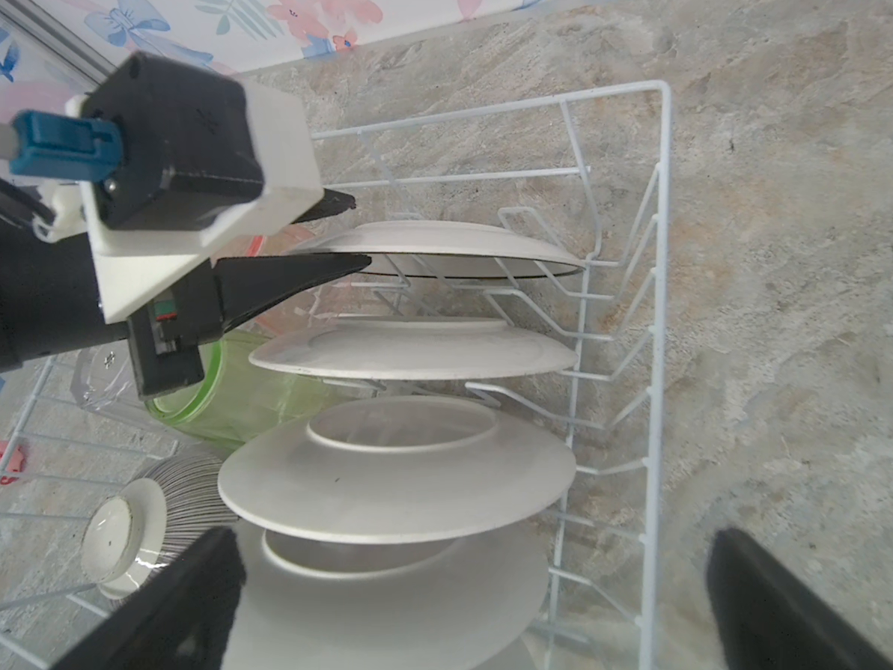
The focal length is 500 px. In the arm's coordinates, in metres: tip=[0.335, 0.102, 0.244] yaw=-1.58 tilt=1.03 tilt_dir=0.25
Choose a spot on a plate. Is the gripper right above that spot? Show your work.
Plate: pixel (400, 469)
Going straight down, the gripper lands at: (631, 560)
Offset right in the image: about -0.072 m
Offset up in the image: about 0.032 m
Image right, in the arm's axes = (cos(yaw), sin(yaw)) = (cos(-1.58), sin(-1.58)) = (-0.009, -1.000)
Image up, in the arm's axes = (-sin(yaw), cos(yaw)) = (1.000, -0.009)
Move = offset right * image right + offset up * image up = -0.072 * (-0.009, -1.000) + 0.032 * (1.000, -0.009) = (0.033, 0.072) m
Goal = tip + move = (0.335, 0.102) + (0.033, 0.072) = (0.368, 0.174) m
Length of the move = sqrt(0.033^2 + 0.072^2) = 0.079 m
Lined up (within 0.02 m)? 0.079 >= 0.02, so no
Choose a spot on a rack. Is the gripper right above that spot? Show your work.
Rack: pixel (424, 167)
Going straight down, the gripper lands at: (631, 560)
Offset right in the image: about -0.141 m
Offset up in the image: about 0.303 m
Image right, in the arm's axes = (cos(yaw), sin(yaw)) = (cos(-1.58), sin(-1.58)) = (-0.009, -1.000)
Image up, in the arm's axes = (-sin(yaw), cos(yaw)) = (1.000, -0.009)
Move = offset right * image right + offset up * image up = -0.141 * (-0.009, -1.000) + 0.303 * (1.000, -0.009) = (0.304, 0.138) m
Goal = tip + move = (0.335, 0.102) + (0.304, 0.138) = (0.639, 0.240) m
Length of the move = sqrt(0.304^2 + 0.138^2) = 0.334 m
Lined up (within 0.02 m)? 0.334 >= 0.02, so no
